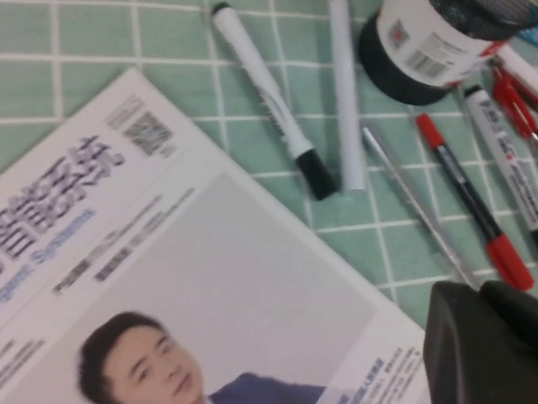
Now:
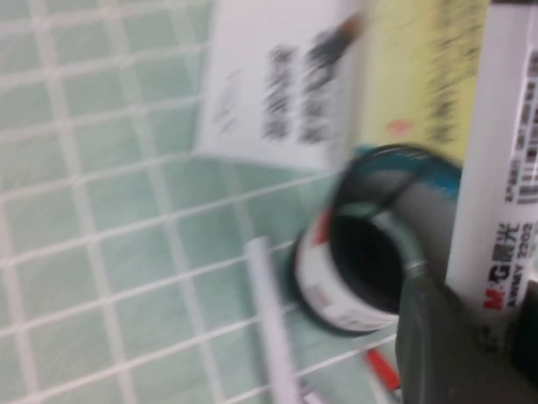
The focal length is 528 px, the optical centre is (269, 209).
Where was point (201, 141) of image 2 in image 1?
out of view
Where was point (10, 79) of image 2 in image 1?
out of view
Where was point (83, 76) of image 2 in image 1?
out of view
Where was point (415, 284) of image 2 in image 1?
on the gripper
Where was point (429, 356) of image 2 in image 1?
on the gripper
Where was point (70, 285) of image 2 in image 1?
out of view
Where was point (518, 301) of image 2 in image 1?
on the gripper
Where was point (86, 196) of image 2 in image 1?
out of view
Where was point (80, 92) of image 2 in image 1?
out of view
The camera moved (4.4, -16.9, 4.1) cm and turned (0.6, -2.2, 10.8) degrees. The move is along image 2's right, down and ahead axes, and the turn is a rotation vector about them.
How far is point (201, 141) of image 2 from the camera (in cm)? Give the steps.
Match in image 1: out of view, so can't triangulate
Estimated depth ≈ 35.8 cm
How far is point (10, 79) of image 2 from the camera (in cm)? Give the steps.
Match in image 1: out of view, so can't triangulate
Estimated depth ≈ 34.6 cm
